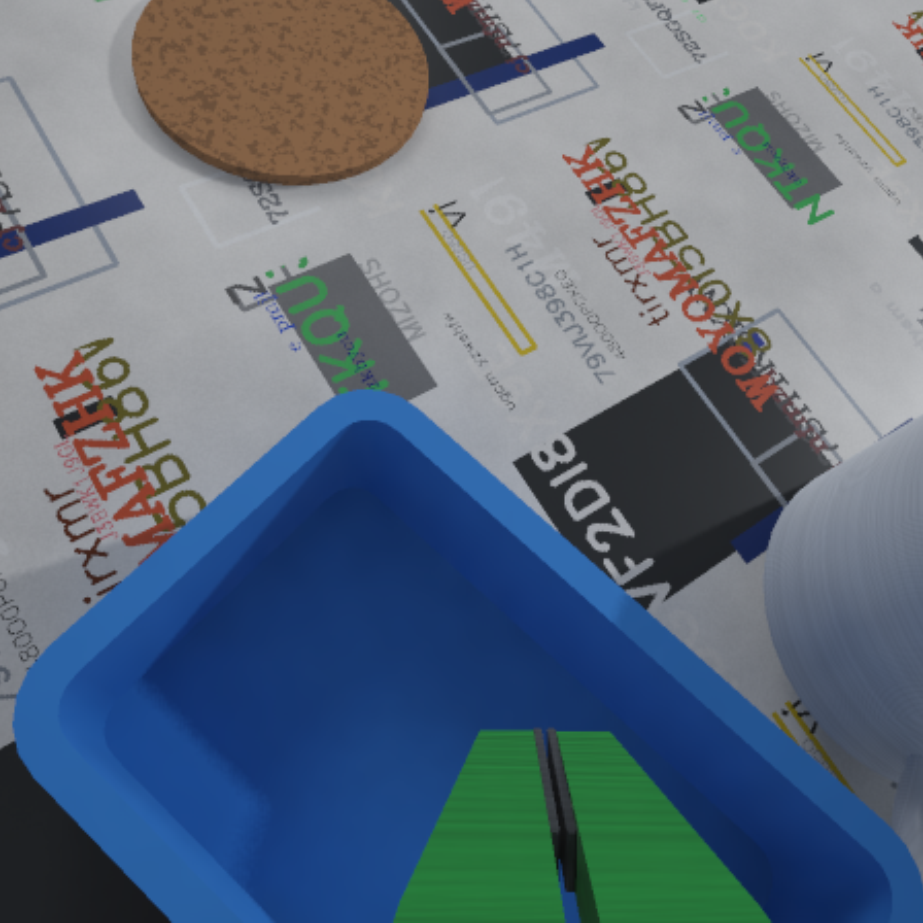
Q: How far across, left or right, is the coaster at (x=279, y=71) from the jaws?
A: Left by 2.6 in.
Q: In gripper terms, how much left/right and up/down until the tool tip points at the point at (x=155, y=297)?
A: Left by 3.6 in; up by 2.7 in.
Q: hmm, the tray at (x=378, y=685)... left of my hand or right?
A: Left.
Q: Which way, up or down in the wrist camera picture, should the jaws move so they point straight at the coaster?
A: Up.
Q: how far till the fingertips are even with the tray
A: 2.5 in.
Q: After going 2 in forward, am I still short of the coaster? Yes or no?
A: Yes.
